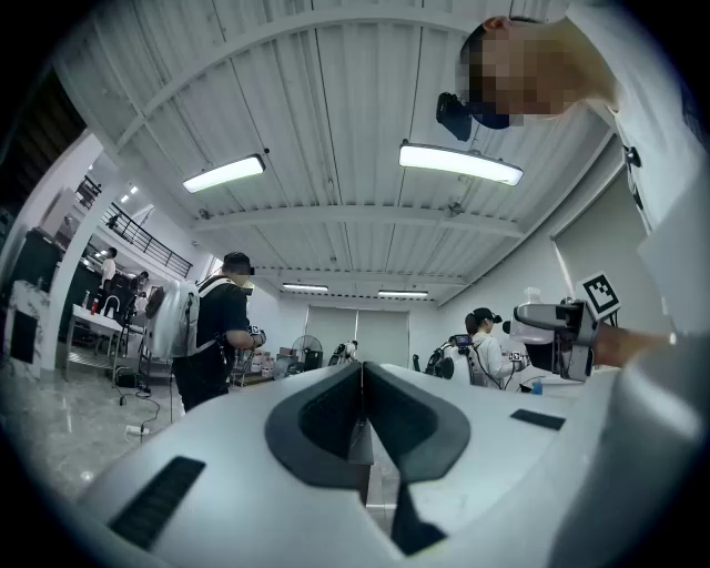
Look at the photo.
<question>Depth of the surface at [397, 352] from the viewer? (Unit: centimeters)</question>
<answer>475.3cm</answer>
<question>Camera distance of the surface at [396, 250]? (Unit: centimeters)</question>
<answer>288.3cm</answer>
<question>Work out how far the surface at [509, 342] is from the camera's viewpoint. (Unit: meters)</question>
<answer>2.130m</answer>
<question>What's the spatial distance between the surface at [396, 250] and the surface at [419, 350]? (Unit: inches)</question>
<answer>128.5in</answer>
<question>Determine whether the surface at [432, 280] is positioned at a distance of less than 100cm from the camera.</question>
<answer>No</answer>
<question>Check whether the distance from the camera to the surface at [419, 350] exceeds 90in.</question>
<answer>Yes</answer>
